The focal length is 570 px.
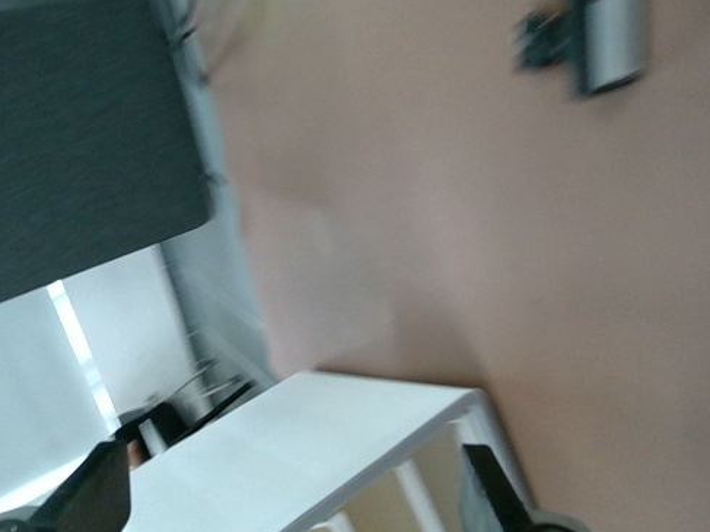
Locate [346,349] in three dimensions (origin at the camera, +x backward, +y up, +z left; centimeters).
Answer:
(-66.0, -9.7, 1.1)

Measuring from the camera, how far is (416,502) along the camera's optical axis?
435mm

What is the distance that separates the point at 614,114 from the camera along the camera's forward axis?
0.29 m

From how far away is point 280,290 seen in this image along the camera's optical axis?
754mm

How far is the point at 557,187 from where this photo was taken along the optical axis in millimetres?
340

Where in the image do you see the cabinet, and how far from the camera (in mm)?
(295, 452), 487 mm

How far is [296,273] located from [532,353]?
35.0 cm

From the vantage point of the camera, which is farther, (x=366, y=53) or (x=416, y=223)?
(x=416, y=223)

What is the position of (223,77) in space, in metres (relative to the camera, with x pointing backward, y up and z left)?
(-0.651, 0.220, 0.154)

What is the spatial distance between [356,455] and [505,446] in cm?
12.9

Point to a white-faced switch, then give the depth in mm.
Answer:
(595, 34), 255 mm

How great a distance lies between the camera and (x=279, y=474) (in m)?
0.46

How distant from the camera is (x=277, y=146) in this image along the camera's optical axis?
23.90 inches

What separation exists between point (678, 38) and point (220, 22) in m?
0.48

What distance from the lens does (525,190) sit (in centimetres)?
36.0

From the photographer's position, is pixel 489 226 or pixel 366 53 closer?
pixel 489 226

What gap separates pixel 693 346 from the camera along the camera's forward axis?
30.9cm

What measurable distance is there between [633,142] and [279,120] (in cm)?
37.4

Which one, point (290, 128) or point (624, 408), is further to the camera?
point (290, 128)
